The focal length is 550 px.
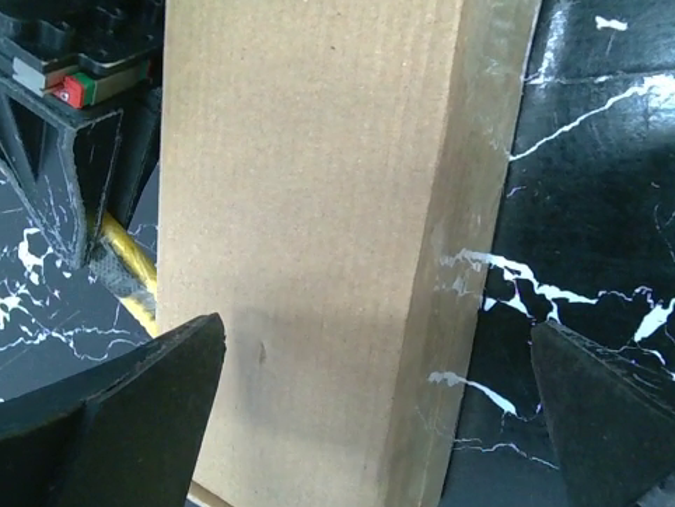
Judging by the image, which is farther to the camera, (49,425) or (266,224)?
(266,224)

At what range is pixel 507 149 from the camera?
158mm

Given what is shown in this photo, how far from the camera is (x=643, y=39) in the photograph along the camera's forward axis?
0.455 ft

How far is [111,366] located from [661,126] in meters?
0.145

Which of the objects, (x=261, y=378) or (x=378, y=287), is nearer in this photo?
(x=378, y=287)

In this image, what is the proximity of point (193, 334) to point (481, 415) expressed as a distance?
0.104 m

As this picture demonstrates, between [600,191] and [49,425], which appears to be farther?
[600,191]

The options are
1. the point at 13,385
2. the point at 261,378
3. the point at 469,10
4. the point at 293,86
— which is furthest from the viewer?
the point at 13,385

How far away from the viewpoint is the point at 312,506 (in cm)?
15.9

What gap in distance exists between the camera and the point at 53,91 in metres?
0.149

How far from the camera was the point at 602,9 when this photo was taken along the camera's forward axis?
143 millimetres

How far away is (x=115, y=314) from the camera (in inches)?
11.00

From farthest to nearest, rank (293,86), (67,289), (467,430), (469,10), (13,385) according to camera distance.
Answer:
(13,385) > (67,289) > (467,430) > (293,86) > (469,10)

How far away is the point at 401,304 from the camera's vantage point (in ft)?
0.427

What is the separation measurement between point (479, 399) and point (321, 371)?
0.064 metres

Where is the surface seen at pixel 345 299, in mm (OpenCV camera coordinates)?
(2, 12, 139)

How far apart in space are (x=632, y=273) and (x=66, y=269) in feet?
0.882

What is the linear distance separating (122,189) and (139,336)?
9.4 cm

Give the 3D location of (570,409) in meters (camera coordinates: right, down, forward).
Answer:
(0.051, 0.034, 0.115)

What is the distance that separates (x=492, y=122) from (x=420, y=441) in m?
0.093

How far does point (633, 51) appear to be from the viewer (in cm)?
14.0

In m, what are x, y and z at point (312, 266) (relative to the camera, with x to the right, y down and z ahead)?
(-0.006, 0.003, 0.143)

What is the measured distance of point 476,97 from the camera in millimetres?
128
